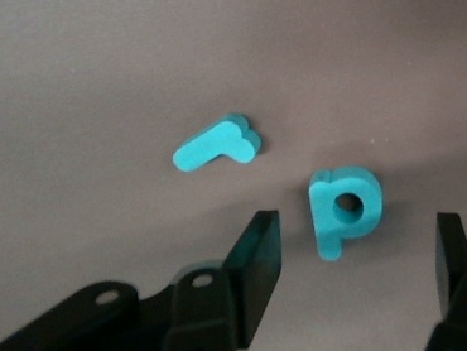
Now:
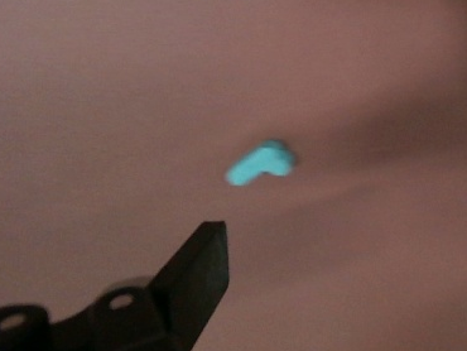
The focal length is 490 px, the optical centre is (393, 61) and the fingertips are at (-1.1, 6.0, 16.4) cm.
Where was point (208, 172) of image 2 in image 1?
[149, 154]
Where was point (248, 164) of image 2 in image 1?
[202, 143]
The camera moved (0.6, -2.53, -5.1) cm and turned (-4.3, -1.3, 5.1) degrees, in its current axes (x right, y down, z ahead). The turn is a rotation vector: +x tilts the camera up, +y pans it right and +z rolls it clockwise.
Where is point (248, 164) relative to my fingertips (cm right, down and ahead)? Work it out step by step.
In image 1: (202, 143)
Lens distortion: small
Without the rotation = (202, 143) rotated by (4.3, 1.3, -5.1) degrees = (223, 121)
Parallax in y = 121 − 164 = -43 px
Pixels from centre = 121 − 61 = 60 px
Depth = (focal length × move down − pixels from centre × move ahead) / parallax = (490 × (-2.53) − 60 × (-5.1)) / (-43) = (-1239.7 − (-306)) / (-43) = -933.7 / (-43) = 21.7 cm
Right of the camera = (x − centre x) × depth / focal length = (248 − 393) × 21.7 / 490 = -6.4 cm
Down from the camera = (y − centre y) × depth / focal length = (164 − 61) × 21.7 / 490 = 4.6 cm
From the fingertips = (right, down, depth) − fingertips = (-6.4, 4.6, 21.7) − (-1.1, 6.0, 16.4) = (-5.3, -1.4, 5.3) cm
If I closed now, would that point be between the fingertips? no
